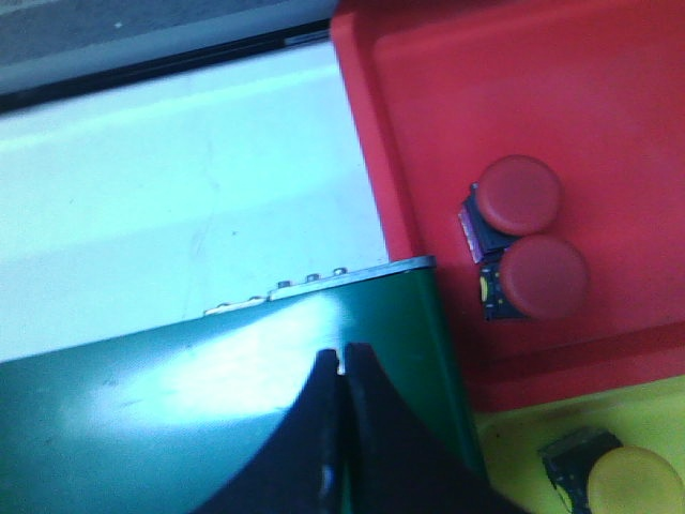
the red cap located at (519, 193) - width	0.037 metres.
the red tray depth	0.335 metres.
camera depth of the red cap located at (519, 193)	0.240 metres.
